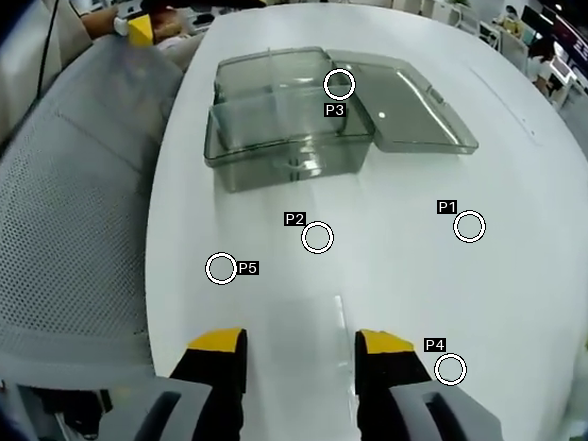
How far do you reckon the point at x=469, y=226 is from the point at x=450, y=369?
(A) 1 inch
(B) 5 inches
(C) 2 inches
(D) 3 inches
(B)
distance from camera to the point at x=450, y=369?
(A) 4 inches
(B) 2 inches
(A)
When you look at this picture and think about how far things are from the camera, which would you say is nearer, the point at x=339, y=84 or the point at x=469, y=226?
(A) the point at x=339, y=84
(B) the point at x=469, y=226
(B)
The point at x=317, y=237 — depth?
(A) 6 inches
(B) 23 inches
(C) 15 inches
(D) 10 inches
(A)
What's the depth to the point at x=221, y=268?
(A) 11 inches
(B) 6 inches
(B)
